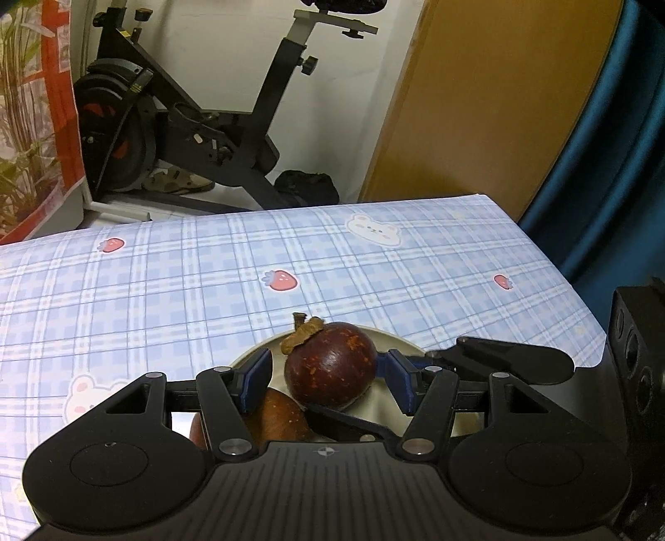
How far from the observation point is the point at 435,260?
0.326 m

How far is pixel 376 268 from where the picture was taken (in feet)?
0.972

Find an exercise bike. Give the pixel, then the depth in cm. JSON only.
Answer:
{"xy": [187, 125], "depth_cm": 57.1}

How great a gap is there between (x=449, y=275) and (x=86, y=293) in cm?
35.3

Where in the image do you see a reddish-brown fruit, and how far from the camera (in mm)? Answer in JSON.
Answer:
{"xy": [276, 420], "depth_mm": 120}

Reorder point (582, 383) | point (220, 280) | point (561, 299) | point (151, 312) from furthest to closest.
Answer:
point (561, 299) → point (220, 280) → point (151, 312) → point (582, 383)

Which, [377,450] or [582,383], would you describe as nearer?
[377,450]

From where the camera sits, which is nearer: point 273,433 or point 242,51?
point 273,433

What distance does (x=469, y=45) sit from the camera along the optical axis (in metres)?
0.325

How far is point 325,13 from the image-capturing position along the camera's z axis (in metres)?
0.528

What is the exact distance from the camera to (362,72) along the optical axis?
34.03 inches

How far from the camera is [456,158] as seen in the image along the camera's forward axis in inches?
18.41

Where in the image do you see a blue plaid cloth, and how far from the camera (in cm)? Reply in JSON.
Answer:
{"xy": [249, 266], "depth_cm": 26.3}

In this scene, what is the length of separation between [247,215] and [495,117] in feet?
1.361

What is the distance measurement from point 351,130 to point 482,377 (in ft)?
3.464

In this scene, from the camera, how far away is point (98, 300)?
0.659 ft

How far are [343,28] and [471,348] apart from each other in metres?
1.038

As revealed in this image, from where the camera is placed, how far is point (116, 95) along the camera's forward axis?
62.7 cm

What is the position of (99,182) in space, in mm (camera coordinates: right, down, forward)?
(-842, -350, 844)

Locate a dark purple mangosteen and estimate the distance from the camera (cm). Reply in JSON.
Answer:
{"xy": [330, 366], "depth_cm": 13.2}

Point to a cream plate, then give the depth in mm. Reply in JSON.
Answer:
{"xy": [394, 339], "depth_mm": 214}

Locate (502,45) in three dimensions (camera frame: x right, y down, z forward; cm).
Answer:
(25.6, -35.2, 31.0)
